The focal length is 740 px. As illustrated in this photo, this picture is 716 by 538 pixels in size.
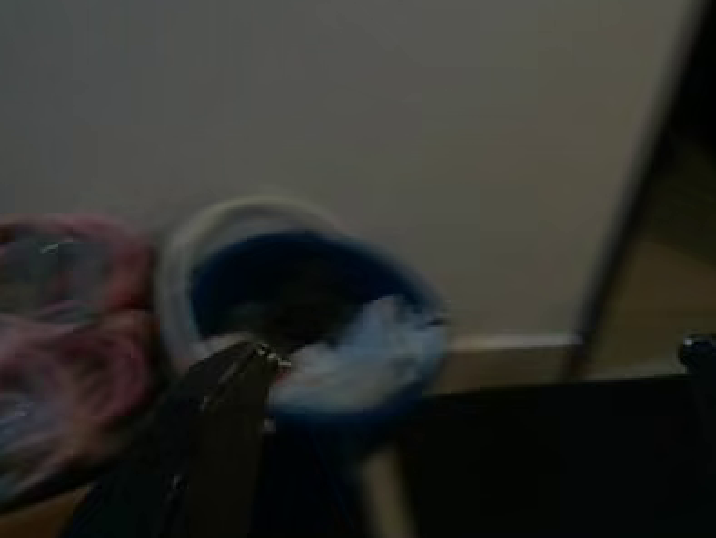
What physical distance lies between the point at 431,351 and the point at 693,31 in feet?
1.58

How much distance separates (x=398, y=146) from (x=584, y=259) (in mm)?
330

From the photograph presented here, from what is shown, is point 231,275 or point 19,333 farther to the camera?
point 231,275

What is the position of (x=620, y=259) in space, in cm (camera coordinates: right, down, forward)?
(36.9, -1.4, 101.1)

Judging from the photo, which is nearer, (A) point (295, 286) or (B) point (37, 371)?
(B) point (37, 371)

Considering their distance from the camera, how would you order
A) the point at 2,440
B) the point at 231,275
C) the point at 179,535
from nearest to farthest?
the point at 179,535
the point at 2,440
the point at 231,275

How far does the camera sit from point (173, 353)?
0.72m

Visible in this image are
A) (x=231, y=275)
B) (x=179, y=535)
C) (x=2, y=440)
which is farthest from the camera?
(x=231, y=275)

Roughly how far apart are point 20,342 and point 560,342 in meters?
0.74

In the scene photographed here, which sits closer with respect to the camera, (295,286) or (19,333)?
(19,333)

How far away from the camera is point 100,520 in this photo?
7.2 cm

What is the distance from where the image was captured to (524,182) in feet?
3.00

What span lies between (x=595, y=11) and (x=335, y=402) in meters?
0.51

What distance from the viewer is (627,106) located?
2.860 feet

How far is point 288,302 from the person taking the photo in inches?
33.50

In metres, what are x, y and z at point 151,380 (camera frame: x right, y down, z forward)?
(-0.188, 0.103, 0.701)

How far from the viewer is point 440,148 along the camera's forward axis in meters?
0.87

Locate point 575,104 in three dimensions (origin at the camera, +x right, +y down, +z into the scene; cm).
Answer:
(25.9, -19.6, 86.1)

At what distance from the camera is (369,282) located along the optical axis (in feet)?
2.90

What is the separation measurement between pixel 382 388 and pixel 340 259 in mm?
180

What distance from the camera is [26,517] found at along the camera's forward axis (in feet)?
1.86

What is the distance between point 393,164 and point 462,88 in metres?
0.12

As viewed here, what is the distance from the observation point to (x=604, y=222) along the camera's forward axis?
3.191ft
